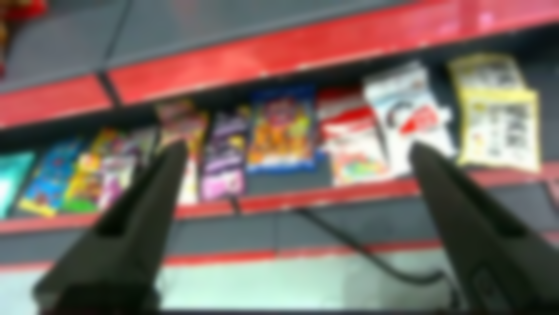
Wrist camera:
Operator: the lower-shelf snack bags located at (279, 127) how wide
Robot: roughly 0.161 meters
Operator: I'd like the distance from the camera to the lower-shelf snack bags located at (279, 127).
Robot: roughly 0.698 meters
